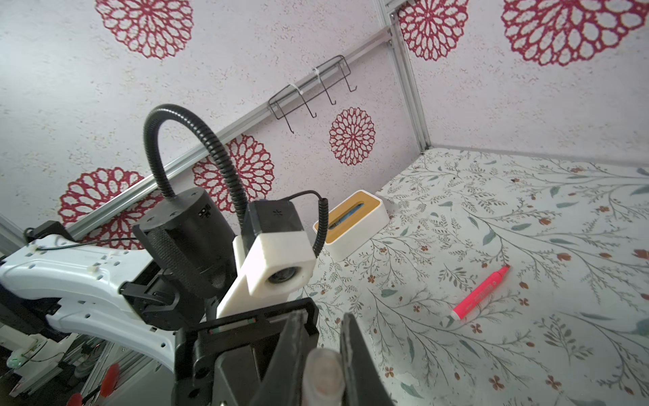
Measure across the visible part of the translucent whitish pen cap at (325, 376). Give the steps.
Real size ≈ 1.1 cm
Opposite edges: (303, 376), (343, 377)
Size in pixels = √((343 − 303)² + (377 − 376)²) = 40 px
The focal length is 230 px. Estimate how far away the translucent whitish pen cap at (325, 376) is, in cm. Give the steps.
Depth = focal length × real size ÷ size in pixels = 230 × 1.1 ÷ 40 = 6.3 cm
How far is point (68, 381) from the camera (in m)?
0.863
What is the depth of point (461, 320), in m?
0.345
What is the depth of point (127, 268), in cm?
24.7
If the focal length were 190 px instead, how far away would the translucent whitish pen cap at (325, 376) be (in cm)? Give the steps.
Depth = focal length × real size ÷ size in pixels = 190 × 1.1 ÷ 40 = 5.2 cm
